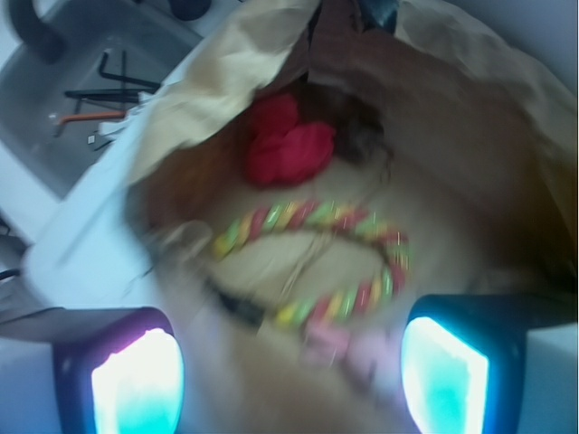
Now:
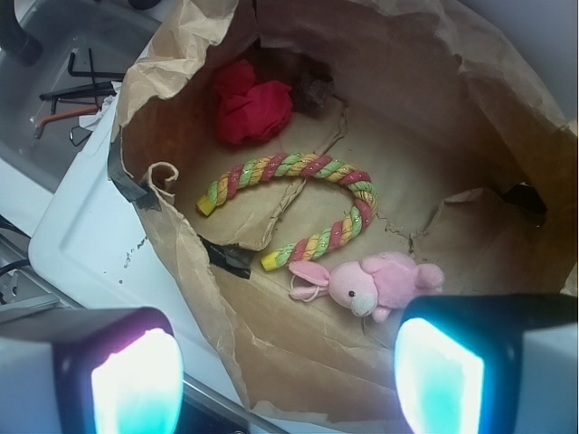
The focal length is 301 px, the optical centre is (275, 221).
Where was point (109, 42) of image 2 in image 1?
[145, 47]
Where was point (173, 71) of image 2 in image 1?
[207, 111]
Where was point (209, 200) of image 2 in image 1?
[228, 239]
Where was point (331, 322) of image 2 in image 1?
[342, 396]
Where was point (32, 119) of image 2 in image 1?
[52, 116]
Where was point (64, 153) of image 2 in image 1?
[80, 156]
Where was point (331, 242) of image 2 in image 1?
[356, 304]
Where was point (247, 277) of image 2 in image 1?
[255, 333]
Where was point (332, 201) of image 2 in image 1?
[362, 260]
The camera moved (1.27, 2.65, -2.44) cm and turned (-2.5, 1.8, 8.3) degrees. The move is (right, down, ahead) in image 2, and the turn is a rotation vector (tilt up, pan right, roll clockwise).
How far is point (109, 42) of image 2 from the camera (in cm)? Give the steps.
Match in image 1: (145, 47)
Lens distortion: too large to triangulate
Estimated depth ≈ 33.0 cm
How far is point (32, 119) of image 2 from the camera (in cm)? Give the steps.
Match in image 1: (52, 116)
Lens distortion: too large to triangulate
Estimated depth ≈ 33.2 cm
